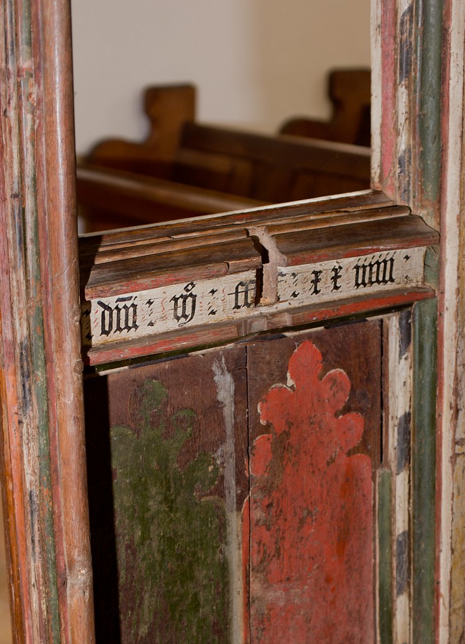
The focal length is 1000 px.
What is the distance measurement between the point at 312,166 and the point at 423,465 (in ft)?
4.59

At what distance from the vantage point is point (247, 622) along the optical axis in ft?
4.93

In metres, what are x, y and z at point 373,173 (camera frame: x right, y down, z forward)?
(0.21, -0.22, 1.50)

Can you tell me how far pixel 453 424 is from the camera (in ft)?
5.10

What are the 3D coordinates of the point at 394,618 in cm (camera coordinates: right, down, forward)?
(26, 48, 162)

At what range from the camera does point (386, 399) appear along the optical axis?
1540 mm

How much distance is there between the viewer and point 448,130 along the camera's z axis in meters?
1.44

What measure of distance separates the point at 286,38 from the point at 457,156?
6.87ft

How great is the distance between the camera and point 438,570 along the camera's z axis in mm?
1616

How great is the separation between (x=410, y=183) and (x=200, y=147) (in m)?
1.88

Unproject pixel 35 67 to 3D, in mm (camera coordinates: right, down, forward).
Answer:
(-219, -283, 1114)

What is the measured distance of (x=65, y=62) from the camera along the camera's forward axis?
1108 mm

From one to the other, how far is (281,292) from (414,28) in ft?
1.36

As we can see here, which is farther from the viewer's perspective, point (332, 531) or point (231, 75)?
point (231, 75)

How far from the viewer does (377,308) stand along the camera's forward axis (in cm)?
147

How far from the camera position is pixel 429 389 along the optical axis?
60.4 inches

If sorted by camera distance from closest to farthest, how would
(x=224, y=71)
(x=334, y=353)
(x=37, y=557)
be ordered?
1. (x=37, y=557)
2. (x=334, y=353)
3. (x=224, y=71)

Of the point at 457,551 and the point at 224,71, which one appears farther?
the point at 224,71

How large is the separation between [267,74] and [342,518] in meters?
2.17

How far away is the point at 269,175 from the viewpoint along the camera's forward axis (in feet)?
9.74

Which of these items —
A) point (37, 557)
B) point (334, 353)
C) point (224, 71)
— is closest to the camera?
point (37, 557)

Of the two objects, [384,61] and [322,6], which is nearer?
[384,61]

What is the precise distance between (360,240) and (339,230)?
0.03 m
